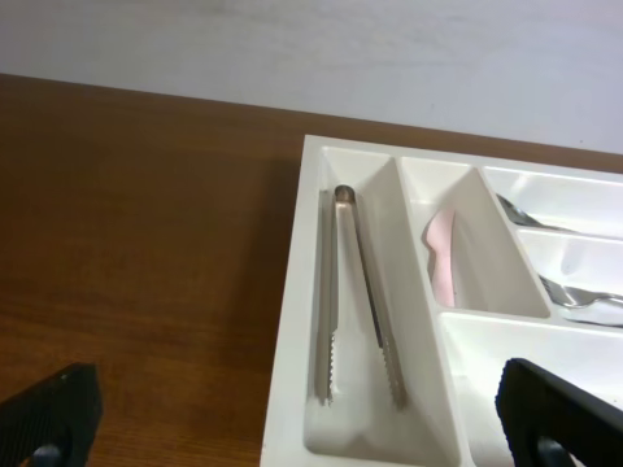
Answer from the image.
What is the separation between the fingertips and the tray at (291, 339)? (in meters)
0.13 m
